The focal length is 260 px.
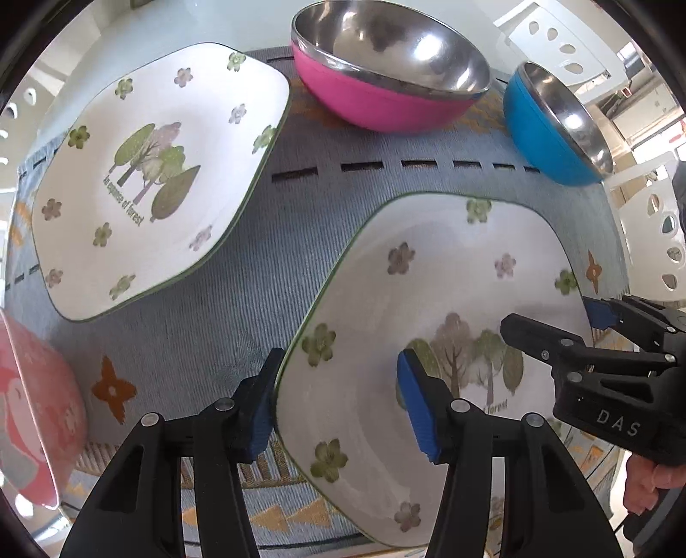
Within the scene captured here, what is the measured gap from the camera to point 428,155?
0.427 ft

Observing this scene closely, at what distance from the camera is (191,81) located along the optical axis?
0.111 metres

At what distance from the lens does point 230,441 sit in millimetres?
66

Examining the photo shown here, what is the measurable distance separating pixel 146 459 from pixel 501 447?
0.106 metres

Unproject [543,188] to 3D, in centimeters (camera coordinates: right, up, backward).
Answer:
(14.2, 6.9, -13.4)

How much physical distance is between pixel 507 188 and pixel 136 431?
0.211 m

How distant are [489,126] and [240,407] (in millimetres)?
211

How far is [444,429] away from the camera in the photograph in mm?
65

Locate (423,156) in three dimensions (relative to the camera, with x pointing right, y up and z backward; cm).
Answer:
(4.7, 7.3, -13.0)

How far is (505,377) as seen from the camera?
13.5 centimetres

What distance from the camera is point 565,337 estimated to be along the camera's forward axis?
88mm

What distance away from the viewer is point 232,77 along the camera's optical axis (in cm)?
11.3

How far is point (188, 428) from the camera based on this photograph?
66 mm
